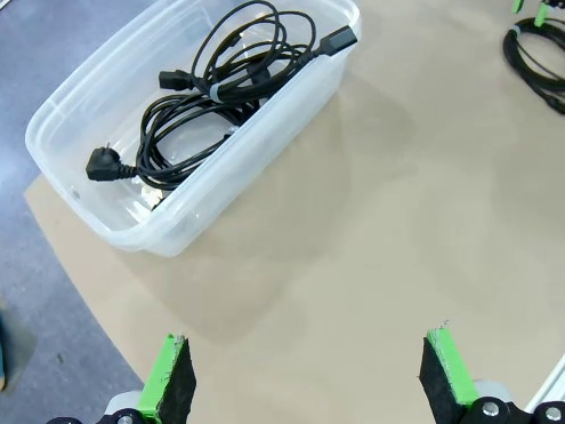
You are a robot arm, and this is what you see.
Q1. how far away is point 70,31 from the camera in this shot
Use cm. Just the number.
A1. 193.0

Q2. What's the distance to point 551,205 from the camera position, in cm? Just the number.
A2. 40.1

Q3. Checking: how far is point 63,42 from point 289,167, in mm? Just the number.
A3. 2072

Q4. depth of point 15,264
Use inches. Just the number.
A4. 56.9

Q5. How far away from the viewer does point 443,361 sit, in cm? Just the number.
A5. 10.9

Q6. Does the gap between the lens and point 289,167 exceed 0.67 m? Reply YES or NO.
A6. NO.

